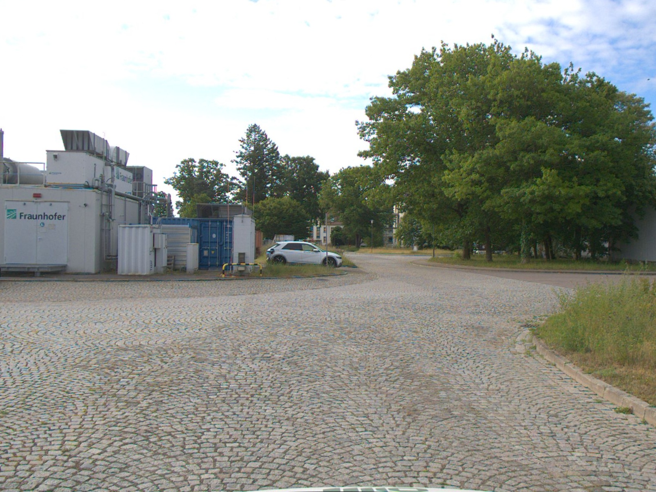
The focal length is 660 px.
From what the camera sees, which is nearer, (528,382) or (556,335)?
(528,382)

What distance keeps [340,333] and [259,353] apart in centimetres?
258

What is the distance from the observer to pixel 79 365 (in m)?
8.23

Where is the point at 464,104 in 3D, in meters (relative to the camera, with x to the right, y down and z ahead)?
(9.36, -9.22, 45.06)

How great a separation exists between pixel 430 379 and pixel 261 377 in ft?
6.80

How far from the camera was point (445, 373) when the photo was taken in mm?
8566

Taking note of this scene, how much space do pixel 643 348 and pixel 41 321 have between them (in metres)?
10.2

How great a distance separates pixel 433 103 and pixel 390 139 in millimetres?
4160

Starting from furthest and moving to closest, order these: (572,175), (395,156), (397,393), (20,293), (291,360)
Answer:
(395,156), (572,175), (20,293), (291,360), (397,393)

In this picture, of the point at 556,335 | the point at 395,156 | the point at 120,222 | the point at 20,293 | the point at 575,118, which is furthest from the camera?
the point at 395,156

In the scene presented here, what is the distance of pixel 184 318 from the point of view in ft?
43.9

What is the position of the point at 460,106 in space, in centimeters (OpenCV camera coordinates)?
(918, -918, 4563)

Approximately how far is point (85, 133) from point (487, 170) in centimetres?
2460

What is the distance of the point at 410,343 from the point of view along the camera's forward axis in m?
11.1

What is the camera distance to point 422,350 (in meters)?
10.4

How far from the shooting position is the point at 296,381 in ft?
25.3

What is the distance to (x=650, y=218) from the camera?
47642mm

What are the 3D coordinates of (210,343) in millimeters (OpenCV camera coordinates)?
(-1828, 1445, 10359)

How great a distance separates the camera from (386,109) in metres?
56.1

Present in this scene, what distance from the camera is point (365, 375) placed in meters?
8.15

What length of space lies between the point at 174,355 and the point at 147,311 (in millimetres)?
5956

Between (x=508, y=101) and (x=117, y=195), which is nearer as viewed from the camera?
(x=117, y=195)

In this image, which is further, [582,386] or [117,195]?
[117,195]
